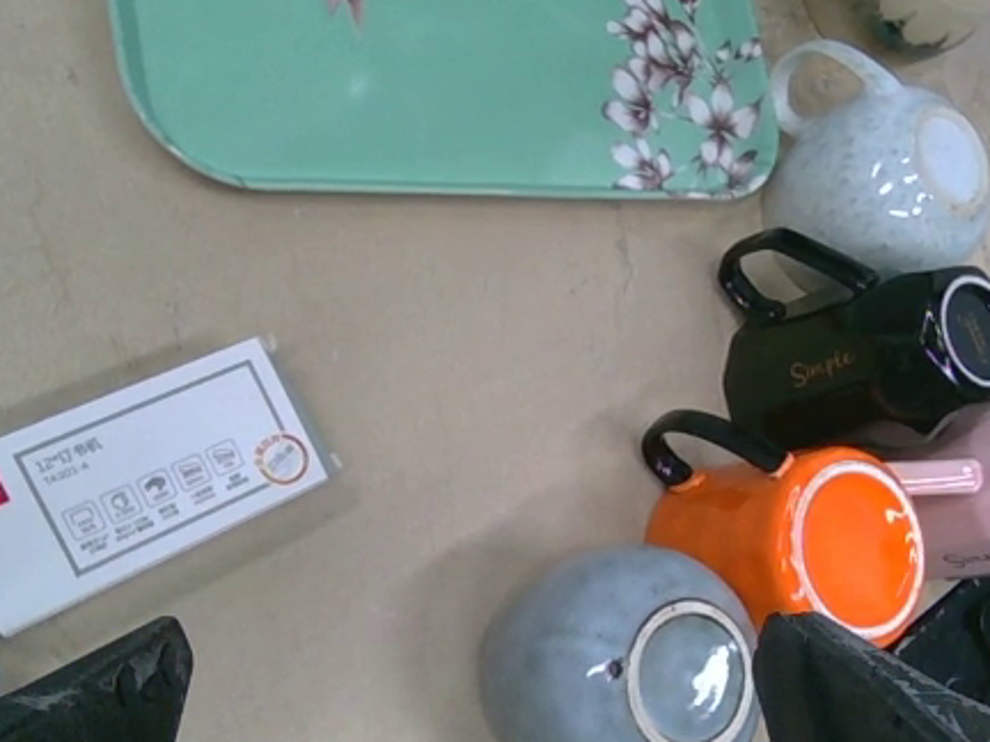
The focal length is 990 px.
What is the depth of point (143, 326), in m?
0.350
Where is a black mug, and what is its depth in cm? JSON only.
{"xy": [869, 358], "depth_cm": 40.4}
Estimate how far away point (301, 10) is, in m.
0.395
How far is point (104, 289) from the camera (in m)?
0.346
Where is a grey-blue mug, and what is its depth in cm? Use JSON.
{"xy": [619, 706], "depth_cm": 32.1}
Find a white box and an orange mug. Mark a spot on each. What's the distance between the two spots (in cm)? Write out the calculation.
White box: pixel (120, 482), depth ≈ 30.6 cm
Orange mug: pixel (796, 523), depth ≈ 36.8 cm
Gap in the image plane ≈ 22.7 cm
Depth gap = 36.8 − 30.6 = 6.2 cm
Straight-line distance = √(gap in the image plane² + depth gap²) = √(22.7² + 6.2²) = 23.5 cm
